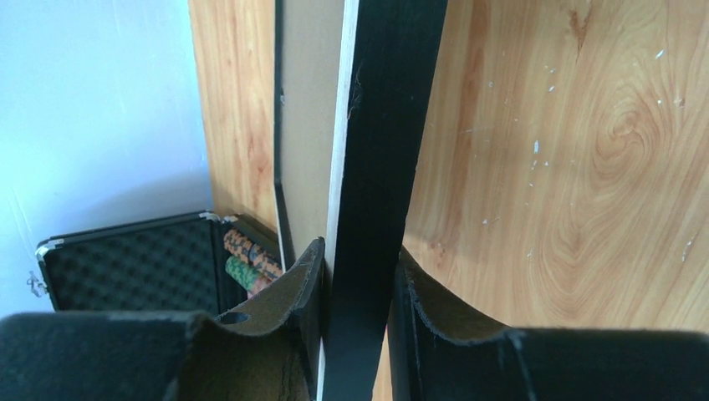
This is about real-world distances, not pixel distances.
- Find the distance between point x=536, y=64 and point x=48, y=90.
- 52.6 centimetres
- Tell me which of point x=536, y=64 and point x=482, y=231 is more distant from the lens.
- point x=482, y=231
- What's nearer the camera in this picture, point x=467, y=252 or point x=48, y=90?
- point x=467, y=252
